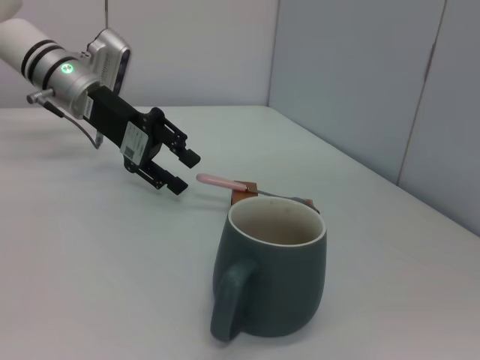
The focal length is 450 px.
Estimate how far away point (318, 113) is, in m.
0.852
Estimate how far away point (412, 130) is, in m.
0.651
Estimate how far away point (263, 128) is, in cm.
86.4
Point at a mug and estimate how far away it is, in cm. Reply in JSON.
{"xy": [268, 273], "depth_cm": 33.0}
